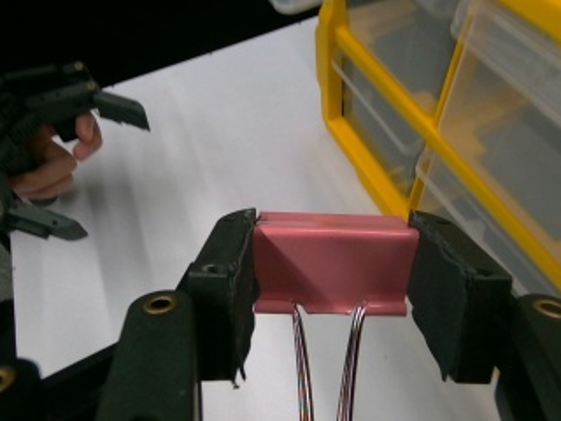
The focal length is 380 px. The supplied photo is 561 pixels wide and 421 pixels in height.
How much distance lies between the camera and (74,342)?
30.7 cm

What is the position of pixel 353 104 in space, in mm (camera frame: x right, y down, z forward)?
(64, -93, 333)

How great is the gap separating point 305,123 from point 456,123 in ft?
0.703

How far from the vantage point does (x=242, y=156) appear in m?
0.389

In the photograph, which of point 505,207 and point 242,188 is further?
point 242,188

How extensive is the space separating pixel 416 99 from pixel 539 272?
12.2 cm

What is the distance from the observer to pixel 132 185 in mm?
386

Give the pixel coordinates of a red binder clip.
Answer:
(330, 271)

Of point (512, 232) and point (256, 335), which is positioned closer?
point (512, 232)

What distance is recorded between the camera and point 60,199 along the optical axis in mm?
386

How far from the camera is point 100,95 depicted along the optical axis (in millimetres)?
285

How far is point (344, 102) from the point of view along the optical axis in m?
0.353

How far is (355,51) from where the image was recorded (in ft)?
0.903

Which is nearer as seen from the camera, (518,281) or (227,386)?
(518,281)

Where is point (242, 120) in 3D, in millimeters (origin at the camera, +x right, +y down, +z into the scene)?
(-41, -98, 417)

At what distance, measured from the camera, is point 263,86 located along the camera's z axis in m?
0.441

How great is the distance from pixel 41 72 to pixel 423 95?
0.266 m

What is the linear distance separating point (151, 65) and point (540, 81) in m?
1.176
